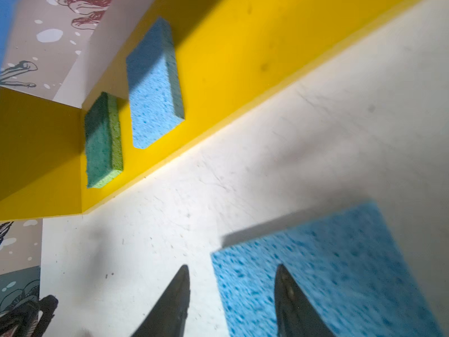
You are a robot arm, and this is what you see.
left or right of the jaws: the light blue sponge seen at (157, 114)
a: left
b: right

a

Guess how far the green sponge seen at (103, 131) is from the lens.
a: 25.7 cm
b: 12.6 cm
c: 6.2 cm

a

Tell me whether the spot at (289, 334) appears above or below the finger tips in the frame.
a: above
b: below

b

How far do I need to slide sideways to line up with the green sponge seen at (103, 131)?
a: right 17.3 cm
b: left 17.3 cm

b

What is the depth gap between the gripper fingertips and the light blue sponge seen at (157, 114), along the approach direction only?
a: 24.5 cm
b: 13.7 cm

b

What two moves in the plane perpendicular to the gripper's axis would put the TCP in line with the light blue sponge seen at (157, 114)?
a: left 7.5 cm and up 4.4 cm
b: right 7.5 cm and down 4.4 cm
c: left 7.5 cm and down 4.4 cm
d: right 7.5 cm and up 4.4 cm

a

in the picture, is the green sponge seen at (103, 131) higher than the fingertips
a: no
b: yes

b

